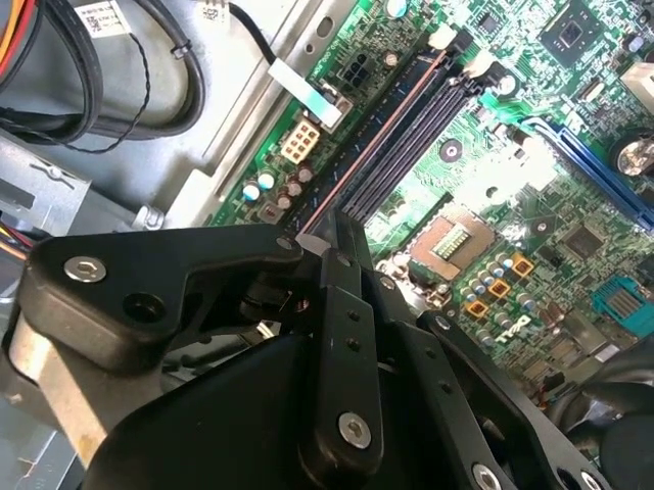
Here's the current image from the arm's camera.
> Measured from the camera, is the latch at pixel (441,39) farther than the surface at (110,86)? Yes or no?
No.
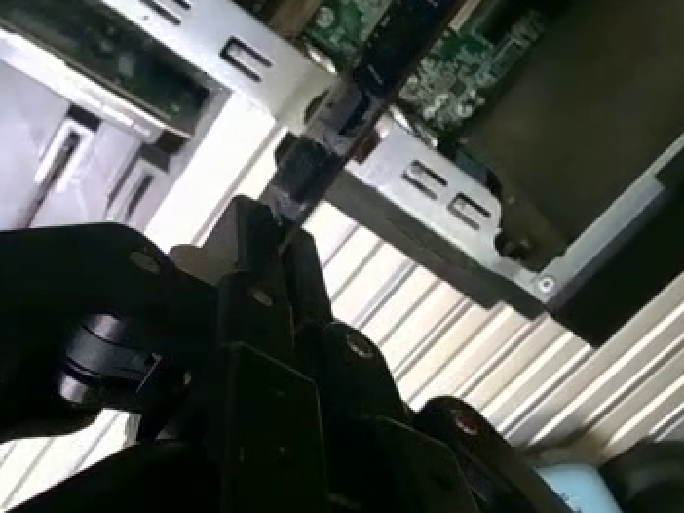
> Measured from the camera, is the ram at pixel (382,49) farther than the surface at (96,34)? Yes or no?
No.
